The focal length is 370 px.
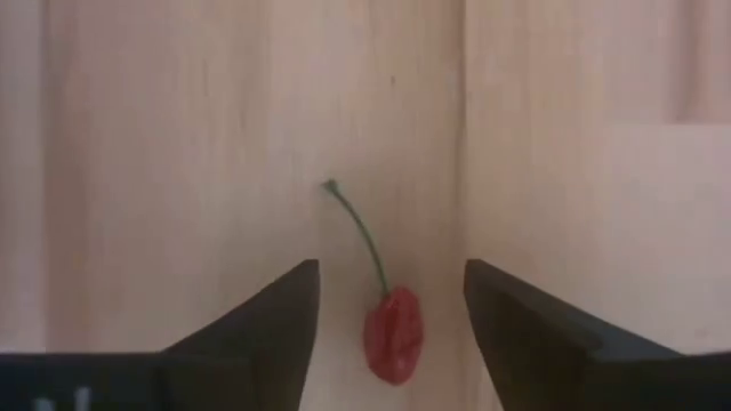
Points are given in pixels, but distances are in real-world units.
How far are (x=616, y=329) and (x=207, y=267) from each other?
0.366 ft

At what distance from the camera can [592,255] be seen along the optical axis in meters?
0.123

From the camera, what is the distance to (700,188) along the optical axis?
123 mm

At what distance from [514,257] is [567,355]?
0.063 meters

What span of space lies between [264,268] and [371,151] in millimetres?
52

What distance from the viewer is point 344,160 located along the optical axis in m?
0.121

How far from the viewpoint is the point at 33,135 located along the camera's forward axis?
12.0cm

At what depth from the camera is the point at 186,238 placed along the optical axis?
4.77 inches

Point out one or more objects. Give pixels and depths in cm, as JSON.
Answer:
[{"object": "green stem", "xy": [368, 239], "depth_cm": 12.2}]

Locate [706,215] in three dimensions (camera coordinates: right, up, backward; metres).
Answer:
(0.116, -0.002, -0.123)

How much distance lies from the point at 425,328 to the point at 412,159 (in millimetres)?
56

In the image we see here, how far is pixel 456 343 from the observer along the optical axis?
12.3cm

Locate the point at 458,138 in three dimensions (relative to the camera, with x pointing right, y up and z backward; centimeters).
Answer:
(3.2, 2.3, -12.2)

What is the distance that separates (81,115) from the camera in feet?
0.395

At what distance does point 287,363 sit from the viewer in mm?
73
